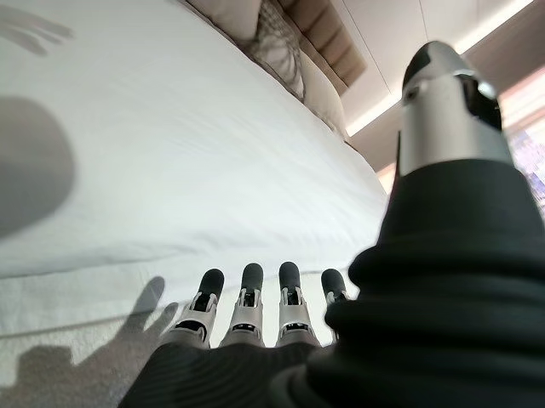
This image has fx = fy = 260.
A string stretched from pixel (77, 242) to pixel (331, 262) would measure 379 mm.
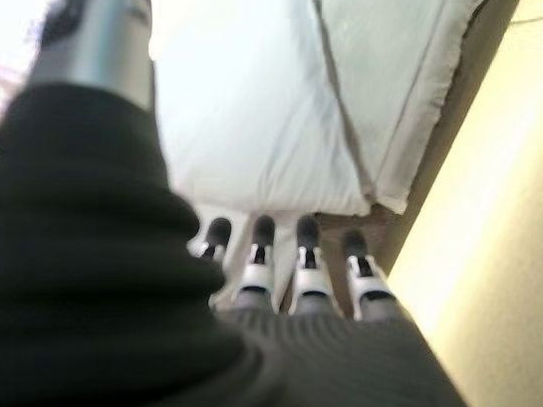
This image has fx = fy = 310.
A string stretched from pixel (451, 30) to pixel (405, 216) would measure 352 mm.
